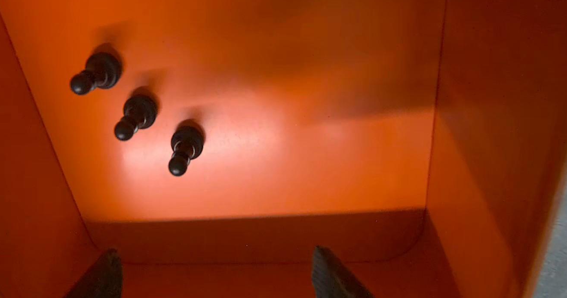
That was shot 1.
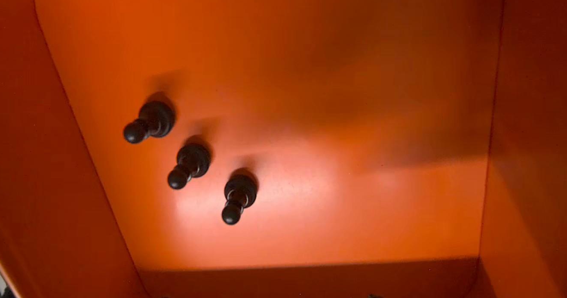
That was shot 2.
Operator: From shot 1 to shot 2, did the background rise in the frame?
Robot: no
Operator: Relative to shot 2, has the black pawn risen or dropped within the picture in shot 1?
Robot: risen
